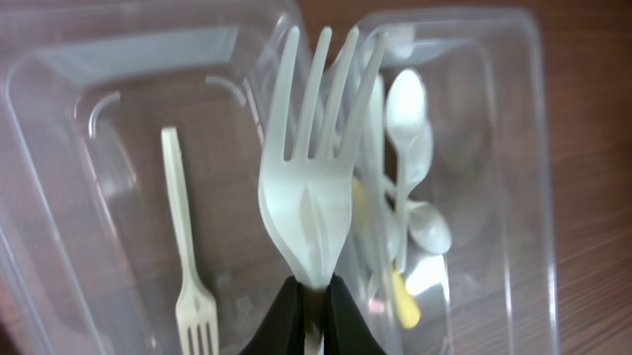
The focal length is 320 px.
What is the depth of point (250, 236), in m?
0.241
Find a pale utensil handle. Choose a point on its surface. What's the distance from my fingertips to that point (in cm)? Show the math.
Where the fingertips would meet: pixel (313, 291), depth ~ 9.5 cm
Pale utensil handle: pixel (172, 154), depth ~ 21.6 cm
Ahead = object depth - fingertip depth = 21.6 - 9.5 = 12.1 cm
Right of the fingertips ~ -9.7 cm
Down from the fingertips ~ -5.0 cm
Straight-line distance = sqrt(ahead**2 + right**2 + down**2) = sqrt(12.1**2 + (-9.7)**2 + (-5.0)**2) = 16.3 cm
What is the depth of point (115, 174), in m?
0.206
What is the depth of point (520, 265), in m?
0.353
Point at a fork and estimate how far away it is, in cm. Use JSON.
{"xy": [196, 306], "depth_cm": 23.0}
